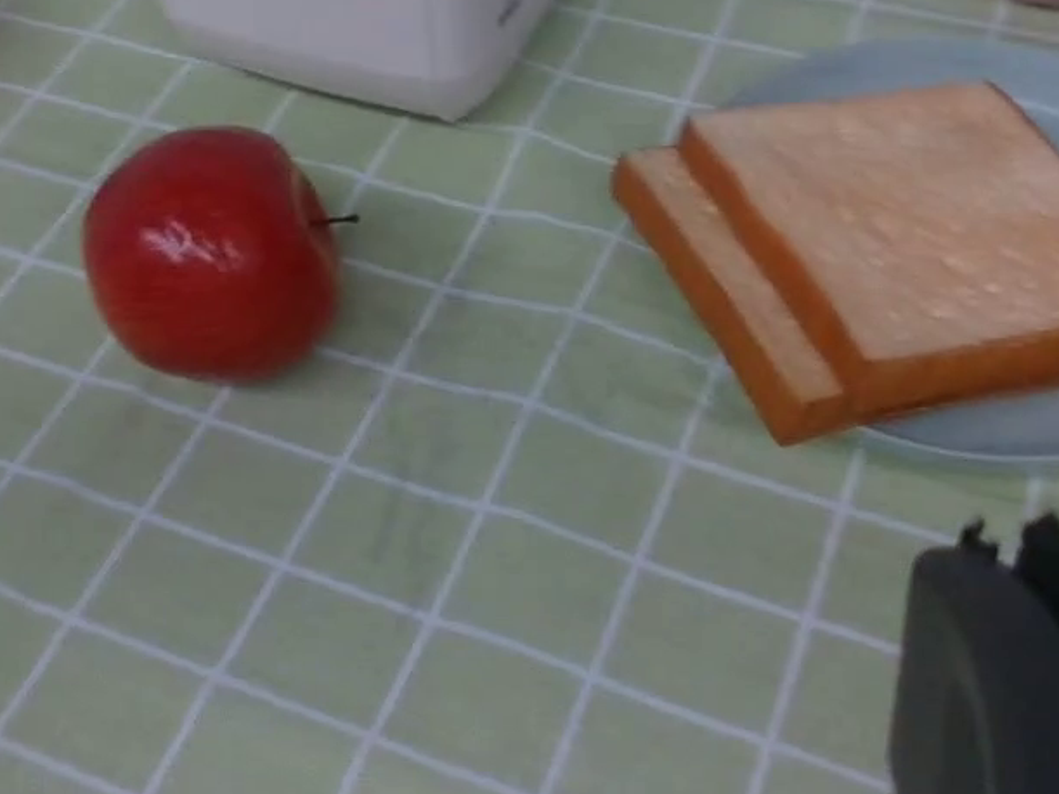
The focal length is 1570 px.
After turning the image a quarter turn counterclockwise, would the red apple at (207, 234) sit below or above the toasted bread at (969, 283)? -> below
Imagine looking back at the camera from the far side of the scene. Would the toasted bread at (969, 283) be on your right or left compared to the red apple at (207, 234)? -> left
